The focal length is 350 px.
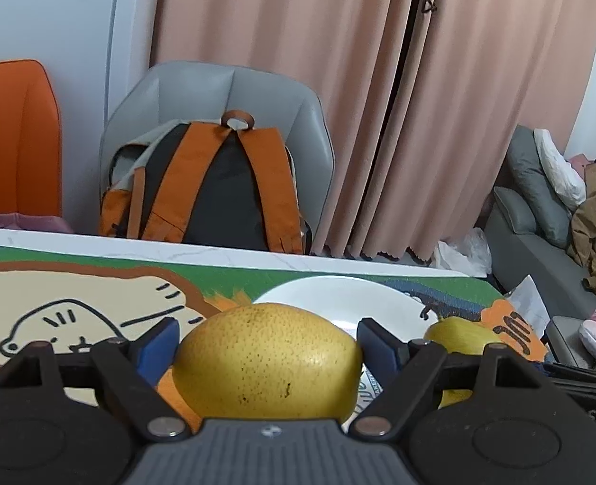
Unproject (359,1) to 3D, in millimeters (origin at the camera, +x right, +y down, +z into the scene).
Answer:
(265, -952, 1153)

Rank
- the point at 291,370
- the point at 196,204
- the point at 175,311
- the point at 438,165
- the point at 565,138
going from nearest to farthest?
the point at 291,370 < the point at 175,311 < the point at 196,204 < the point at 438,165 < the point at 565,138

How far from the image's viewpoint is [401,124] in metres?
1.431

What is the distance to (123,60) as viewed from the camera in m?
0.721

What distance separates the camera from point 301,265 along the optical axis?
398 millimetres

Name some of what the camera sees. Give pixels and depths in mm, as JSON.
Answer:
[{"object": "white plate", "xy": [340, 298], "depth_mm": 313}, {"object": "orange-and-black backpack", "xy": [217, 189], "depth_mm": 580}, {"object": "sofa", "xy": [558, 246], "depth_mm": 1561}, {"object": "cartoon mat", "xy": [37, 303], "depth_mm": 248}, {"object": "yellow pear", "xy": [269, 362], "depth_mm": 110}]

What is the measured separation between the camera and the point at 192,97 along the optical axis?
2.182ft

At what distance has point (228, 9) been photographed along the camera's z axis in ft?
3.552

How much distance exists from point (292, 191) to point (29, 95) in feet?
2.209

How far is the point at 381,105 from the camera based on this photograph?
4.489 ft

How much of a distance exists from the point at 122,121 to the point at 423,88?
4.071 feet

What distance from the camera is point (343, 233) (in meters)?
1.696

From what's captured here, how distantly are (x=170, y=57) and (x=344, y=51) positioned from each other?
2.218 feet

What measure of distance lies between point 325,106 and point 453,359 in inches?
55.33

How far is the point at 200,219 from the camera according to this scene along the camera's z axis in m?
0.552

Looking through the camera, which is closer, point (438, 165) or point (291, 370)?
point (291, 370)

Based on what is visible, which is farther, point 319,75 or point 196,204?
point 319,75

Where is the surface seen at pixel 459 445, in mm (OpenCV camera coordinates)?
(30, 37, 52)
